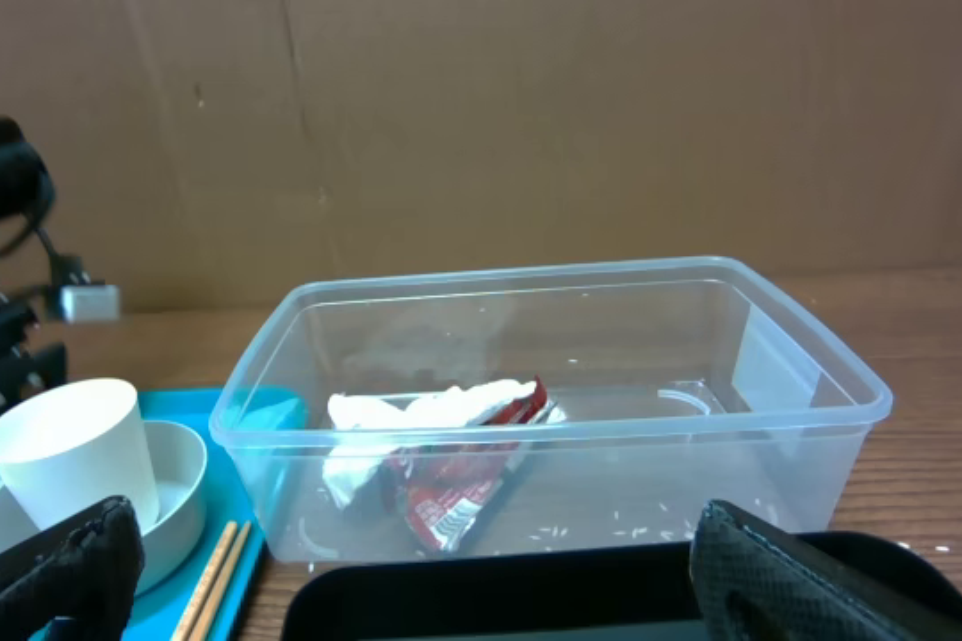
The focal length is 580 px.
Q1. Would lining up on the red wrapper at pixel x=464, y=470 mean heading right? Reply YES or NO.
A1. YES

Q2. Could you estimate how far the red wrapper at pixel x=464, y=470 is from the camera? Reply in plain English.
A2. I'd estimate 27.8 centimetres.

